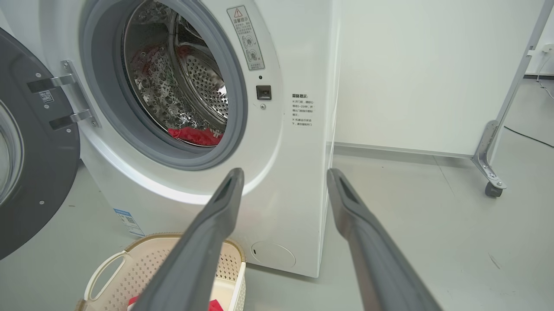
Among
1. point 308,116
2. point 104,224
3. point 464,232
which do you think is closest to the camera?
point 308,116

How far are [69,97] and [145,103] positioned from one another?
141mm

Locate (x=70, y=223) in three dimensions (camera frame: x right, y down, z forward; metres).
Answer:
(-0.768, 0.197, 0.753)

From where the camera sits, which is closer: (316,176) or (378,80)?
(316,176)

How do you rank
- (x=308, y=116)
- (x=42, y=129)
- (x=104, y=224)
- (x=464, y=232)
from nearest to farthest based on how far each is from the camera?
1. (x=308, y=116)
2. (x=42, y=129)
3. (x=464, y=232)
4. (x=104, y=224)

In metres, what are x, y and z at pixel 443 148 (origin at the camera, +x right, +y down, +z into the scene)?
(0.676, -0.092, 0.831)

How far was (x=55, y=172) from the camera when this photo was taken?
0.397 meters

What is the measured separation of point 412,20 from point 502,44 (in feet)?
0.961

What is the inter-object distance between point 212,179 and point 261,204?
0.388 feet

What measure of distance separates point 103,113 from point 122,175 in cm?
14.2

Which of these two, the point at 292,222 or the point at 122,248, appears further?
the point at 122,248

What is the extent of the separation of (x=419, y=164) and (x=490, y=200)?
0.280 meters

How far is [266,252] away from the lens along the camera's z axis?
1.682 feet

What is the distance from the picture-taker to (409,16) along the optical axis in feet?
2.121

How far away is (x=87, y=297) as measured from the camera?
0.369 m

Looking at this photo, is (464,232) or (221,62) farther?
(464,232)

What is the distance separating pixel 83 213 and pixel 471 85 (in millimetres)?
1508

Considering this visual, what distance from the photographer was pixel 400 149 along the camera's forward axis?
890 millimetres

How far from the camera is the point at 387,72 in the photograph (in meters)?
0.751

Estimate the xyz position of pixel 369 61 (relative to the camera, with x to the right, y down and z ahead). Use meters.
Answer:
(0.335, -0.397, 0.748)

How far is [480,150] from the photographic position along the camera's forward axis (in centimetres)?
78.4

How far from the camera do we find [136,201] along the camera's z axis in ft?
1.756

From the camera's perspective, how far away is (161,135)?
19.61 inches
